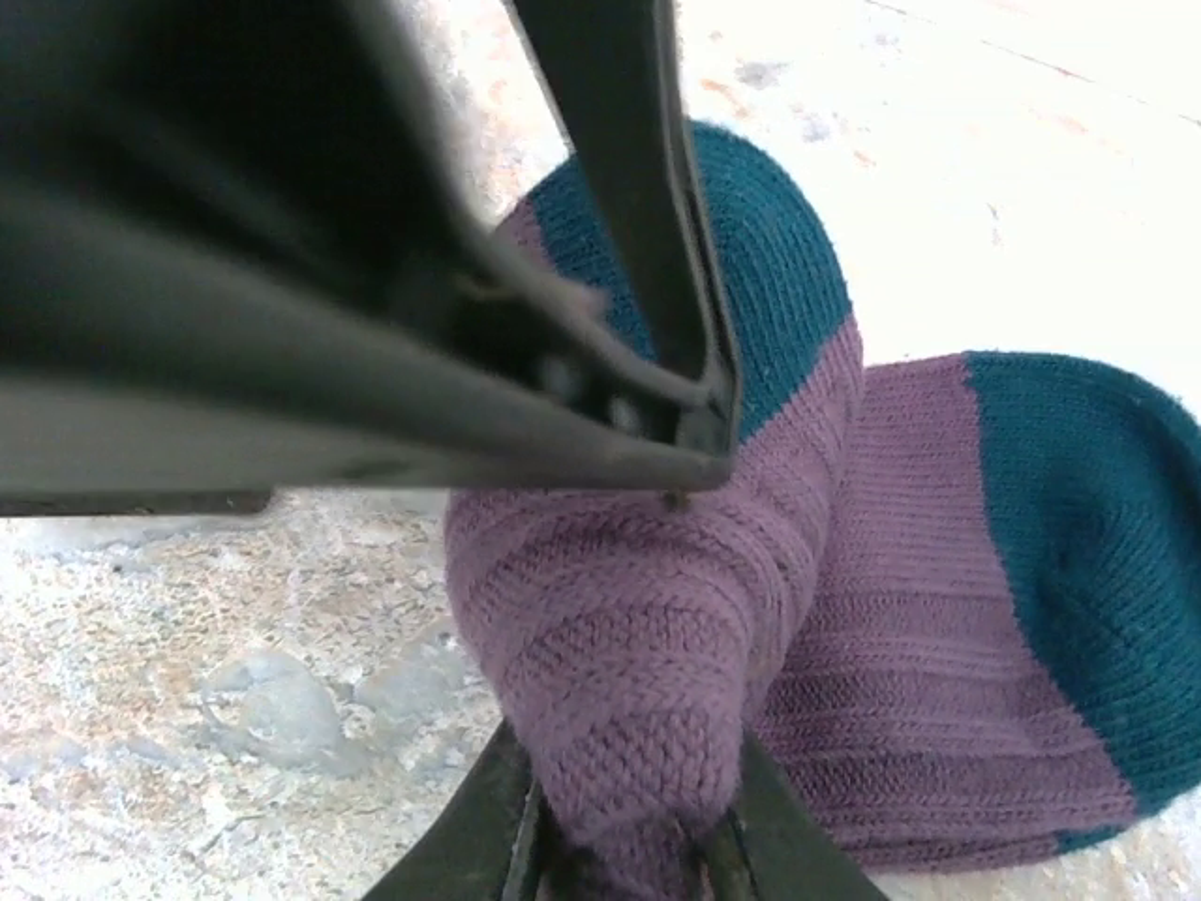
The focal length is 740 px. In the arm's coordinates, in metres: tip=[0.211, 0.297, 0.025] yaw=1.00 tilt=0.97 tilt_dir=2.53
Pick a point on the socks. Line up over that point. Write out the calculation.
Socks: pixel (884, 618)
Spot straight below the gripper: (623, 719)
Error right in the image ≈ 0.042 m
Error up in the image ≈ 0.018 m
Image right, in the arm's axes = (cos(yaw), sin(yaw)) = (cos(1.00), sin(1.00)) = (0.540, 0.841)
Image up, in the arm's axes = (-sin(yaw), cos(yaw)) = (-0.841, 0.540)
Move = error right · image right + error up · image up = 0.042 · (0.540, 0.841) + 0.018 · (-0.841, 0.540) = (0.008, 0.045) m
Target = tip + move = (0.211, 0.297) + (0.008, 0.045) = (0.219, 0.342) m
Length of the move = √(0.008² + 0.045²) = 0.046 m
Lined up already (within 0.02 m)? 0.046 ≥ 0.02, so no
